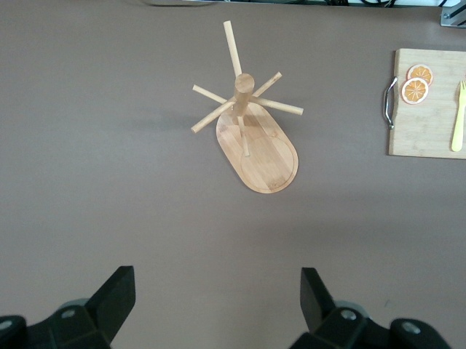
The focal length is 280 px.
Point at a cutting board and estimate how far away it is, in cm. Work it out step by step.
Pixel: (421, 134)
Edges: (427, 156), (432, 50)
Span in the image = √((432 - 427)² + (156 - 50)²) = 106 px
Physical span ≈ 23.7 cm
Distance from the camera = focal length · physical span / span in the image = 280 · 23.7 / 106 = 62.6 cm
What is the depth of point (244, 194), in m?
0.64
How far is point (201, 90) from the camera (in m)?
0.48
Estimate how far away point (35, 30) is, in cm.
61.2
